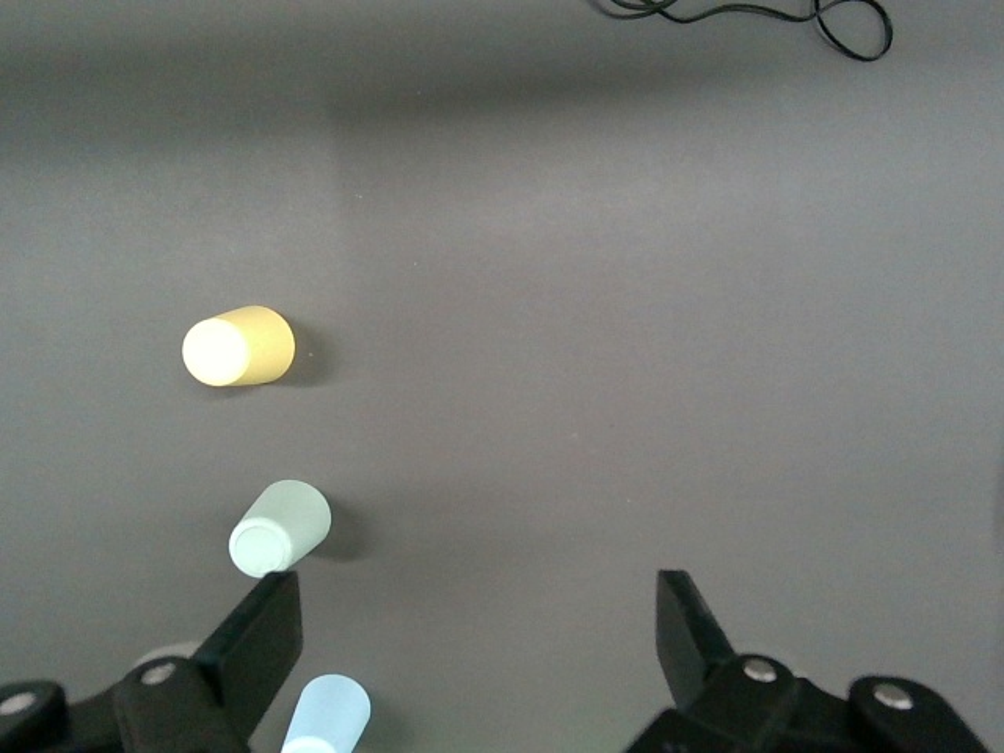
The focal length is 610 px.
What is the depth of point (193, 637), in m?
0.631
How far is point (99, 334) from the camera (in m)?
0.587
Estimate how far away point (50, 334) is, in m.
0.587
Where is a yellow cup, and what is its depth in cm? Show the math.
Pixel: (245, 345)
Endpoints: (182, 345), (294, 345)
Size in pixels = 294 − 182 = 112 px
Real size ≈ 10.1 cm
Depth = focal length × real size ÷ size in pixels = 610 × 10.1 ÷ 112 = 55.0 cm
